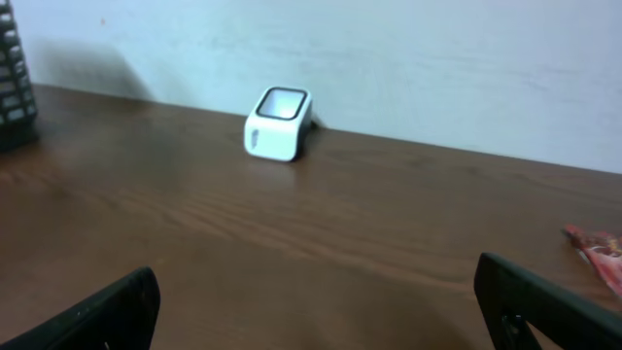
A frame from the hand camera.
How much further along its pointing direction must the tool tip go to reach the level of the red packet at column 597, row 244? About 21.0 cm
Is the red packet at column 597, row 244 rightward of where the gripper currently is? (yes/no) Yes
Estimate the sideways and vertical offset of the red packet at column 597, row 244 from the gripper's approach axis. Right 31.5 cm, then down 14.1 cm
